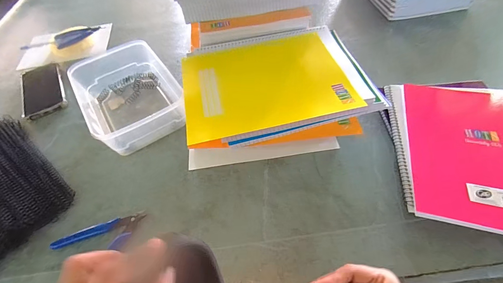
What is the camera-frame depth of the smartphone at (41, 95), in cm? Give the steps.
Opposite edges: (43, 65), (43, 115)
Actual size parallel to the image plane ≈ 10.8 cm
Apparent size = 115 − 65 = 50 px
Focal length ≈ 260 px
Depth = focal length × actual size / apparent size = 260 × 10.8 / 50 = 56.2 cm
